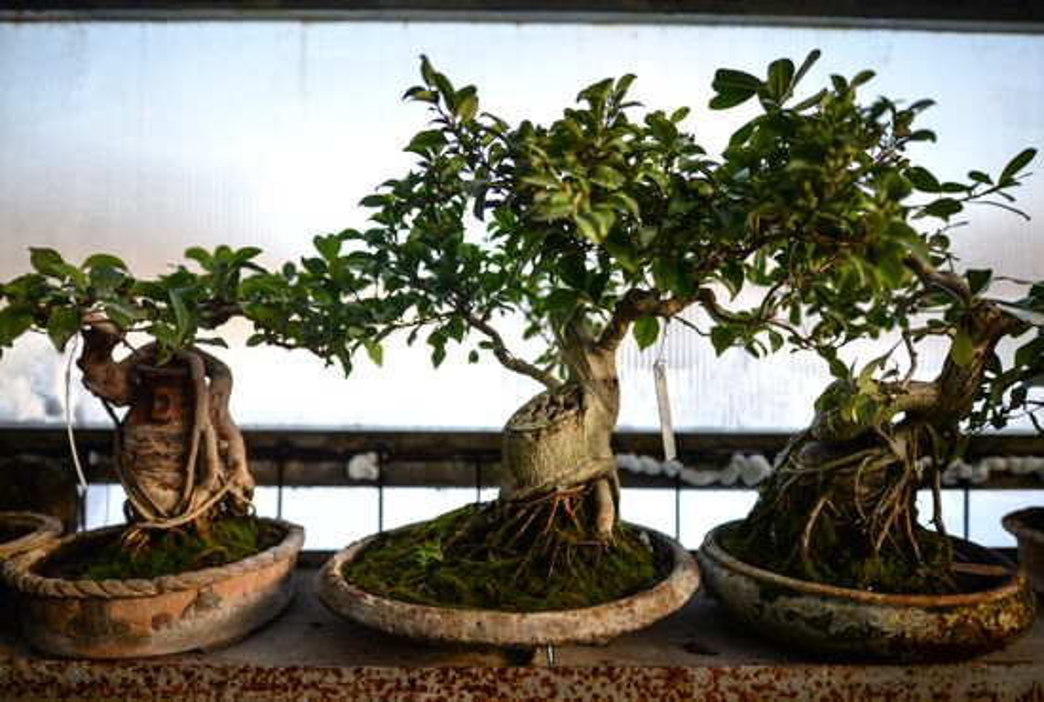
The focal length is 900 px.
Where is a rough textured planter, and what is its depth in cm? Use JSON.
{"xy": [509, 621], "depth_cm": 78.0}
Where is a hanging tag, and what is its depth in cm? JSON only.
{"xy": [665, 410], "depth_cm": 94.7}
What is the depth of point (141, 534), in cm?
92.9
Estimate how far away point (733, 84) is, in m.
0.795
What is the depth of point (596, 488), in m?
0.955
